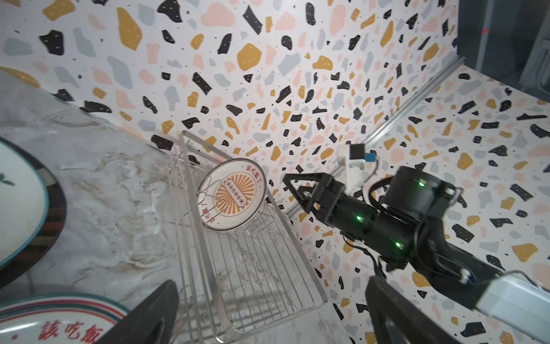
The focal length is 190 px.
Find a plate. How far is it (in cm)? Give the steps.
Location: (232, 189)
Opposite edges: (218, 165), (245, 222)
Size in pixels = sqrt((245 - 218)^2 + (222 - 165)^2) = 63 px
Actual size: about 13.9 cm
Depth = focal length * actual size / size in pixels = 190 * 13.9 / 63 = 41.9 cm
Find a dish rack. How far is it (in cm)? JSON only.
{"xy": [251, 283], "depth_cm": 43.0}
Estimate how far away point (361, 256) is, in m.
0.746
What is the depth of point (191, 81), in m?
0.472
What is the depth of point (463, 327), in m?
0.532
